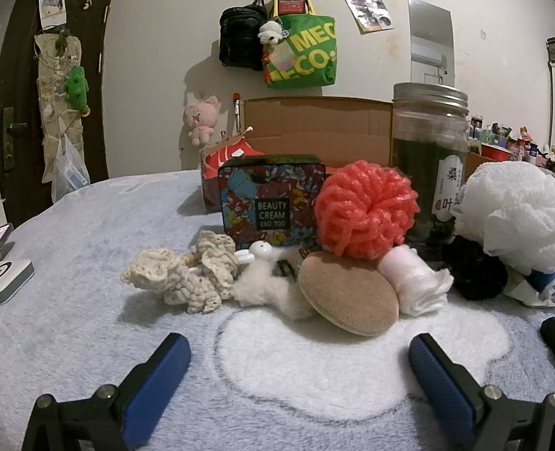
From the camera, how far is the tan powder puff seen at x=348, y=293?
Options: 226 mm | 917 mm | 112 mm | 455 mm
112 mm

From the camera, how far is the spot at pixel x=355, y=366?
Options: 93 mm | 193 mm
93 mm

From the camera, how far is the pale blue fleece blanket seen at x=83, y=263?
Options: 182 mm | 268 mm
182 mm

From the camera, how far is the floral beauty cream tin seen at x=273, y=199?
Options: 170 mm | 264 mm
170 mm

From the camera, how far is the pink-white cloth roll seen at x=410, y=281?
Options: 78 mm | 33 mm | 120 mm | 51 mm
120 mm

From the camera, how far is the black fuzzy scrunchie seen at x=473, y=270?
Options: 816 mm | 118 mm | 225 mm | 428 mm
118 mm

